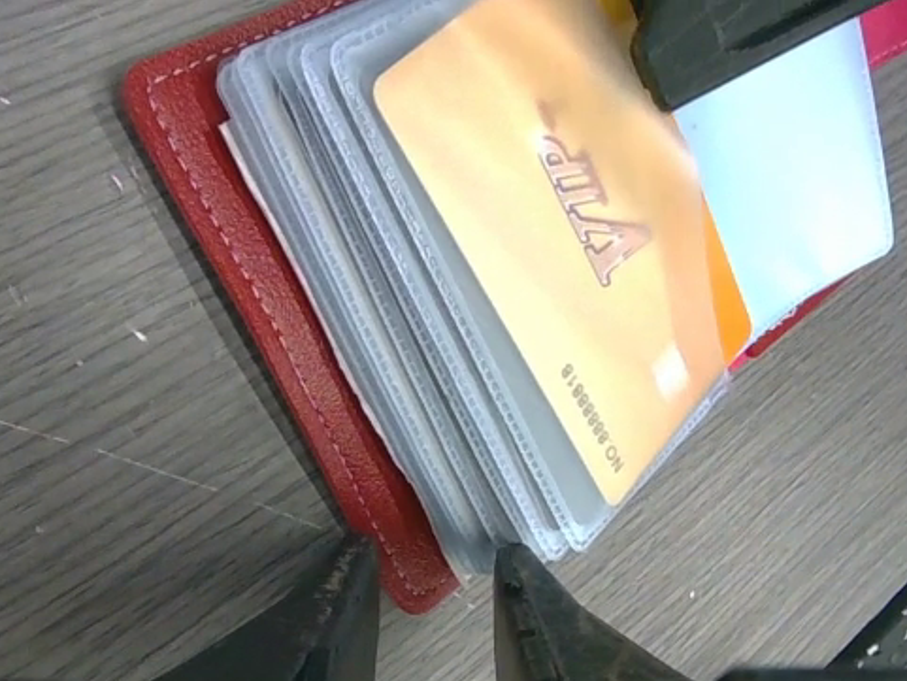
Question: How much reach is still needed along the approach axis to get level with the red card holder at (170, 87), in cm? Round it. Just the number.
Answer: 3

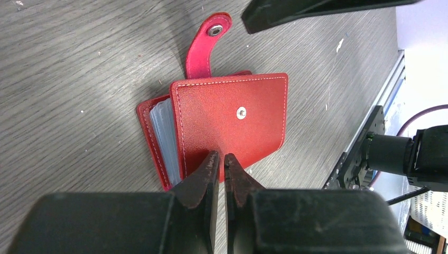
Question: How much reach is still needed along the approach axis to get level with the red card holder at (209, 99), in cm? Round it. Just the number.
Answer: 2

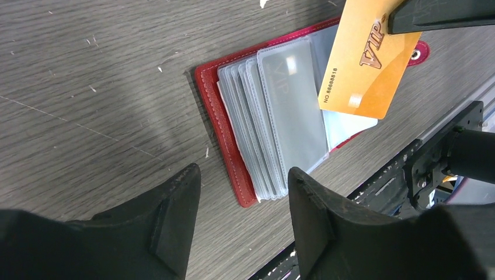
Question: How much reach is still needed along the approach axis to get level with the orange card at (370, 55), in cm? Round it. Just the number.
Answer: 7

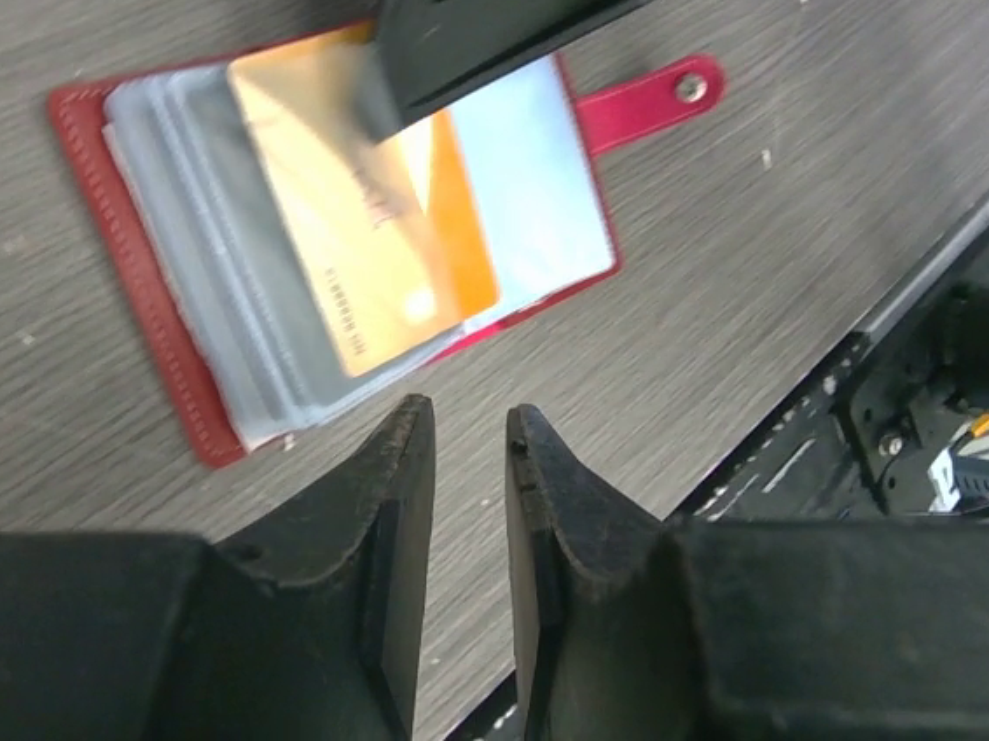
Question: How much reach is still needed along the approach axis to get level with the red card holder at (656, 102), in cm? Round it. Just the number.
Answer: 15

